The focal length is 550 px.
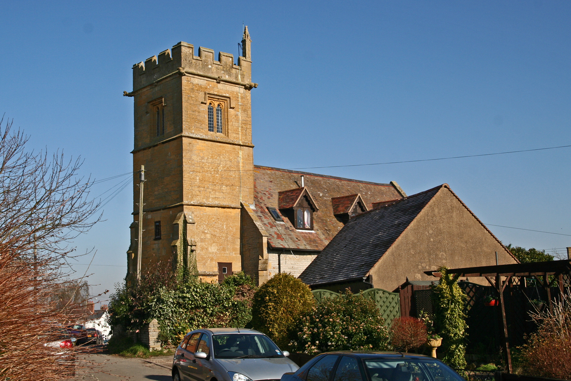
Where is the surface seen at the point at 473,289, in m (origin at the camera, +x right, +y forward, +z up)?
(6.02, 17.72, -3.17)

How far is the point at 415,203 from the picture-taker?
904 inches

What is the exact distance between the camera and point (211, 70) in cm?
3108

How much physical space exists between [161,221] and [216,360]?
64.6ft

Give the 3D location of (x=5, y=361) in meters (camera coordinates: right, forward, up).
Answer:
(-3.27, 6.47, -2.00)

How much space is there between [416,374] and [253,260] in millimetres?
22713

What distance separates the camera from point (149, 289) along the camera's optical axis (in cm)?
2411

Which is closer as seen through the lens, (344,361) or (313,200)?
(344,361)

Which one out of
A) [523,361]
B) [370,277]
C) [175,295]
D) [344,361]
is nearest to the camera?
[344,361]

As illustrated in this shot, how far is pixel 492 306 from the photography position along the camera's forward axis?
16938 mm

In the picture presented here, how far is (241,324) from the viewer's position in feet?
79.2

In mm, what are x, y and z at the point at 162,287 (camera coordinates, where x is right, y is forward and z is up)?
(-5292, 23750, -4147)

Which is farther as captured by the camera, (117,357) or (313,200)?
(313,200)

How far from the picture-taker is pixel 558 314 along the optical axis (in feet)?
37.0

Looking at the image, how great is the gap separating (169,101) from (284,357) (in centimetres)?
2141

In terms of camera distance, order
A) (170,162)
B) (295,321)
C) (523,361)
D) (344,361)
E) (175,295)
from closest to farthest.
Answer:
(344,361) < (523,361) < (295,321) < (175,295) < (170,162)

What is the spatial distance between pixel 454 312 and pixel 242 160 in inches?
738

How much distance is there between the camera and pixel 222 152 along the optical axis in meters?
30.9

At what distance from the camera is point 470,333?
56.7 feet

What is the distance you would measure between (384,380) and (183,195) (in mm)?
22976

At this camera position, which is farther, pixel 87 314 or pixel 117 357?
pixel 117 357

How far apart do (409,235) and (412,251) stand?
629mm

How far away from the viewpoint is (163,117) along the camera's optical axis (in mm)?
30812
